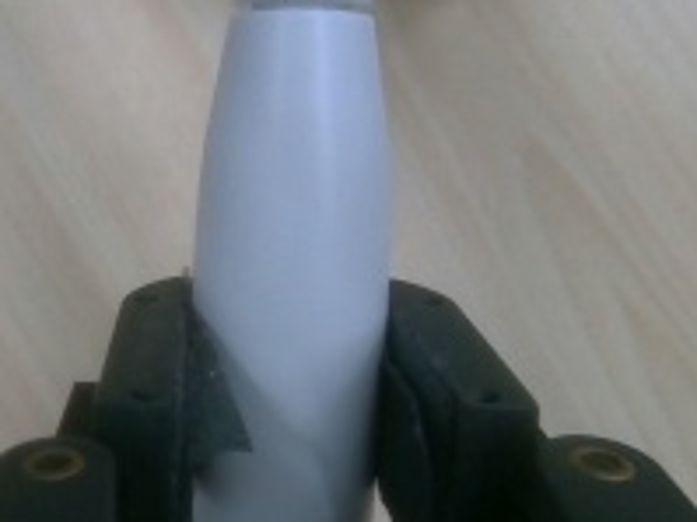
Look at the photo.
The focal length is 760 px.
Question: In this picture, how far from the camera is the point at x=548, y=64? Answer in cm. No need to be exact.
Answer: 23cm, roughly.

Question: Out of the point at x=75, y=33 and the point at x=218, y=317, which one is the farther away?
Answer: The point at x=75, y=33 is the more distant one.

Question: depth of the point at x=439, y=373
Answer in cm. No need to be exact.
Answer: The depth is 8cm.

Question: Tell me the distance from the viewpoint to the point at x=352, y=208. Answer in cm. No need to be exact.
Answer: Estimated at 9cm.

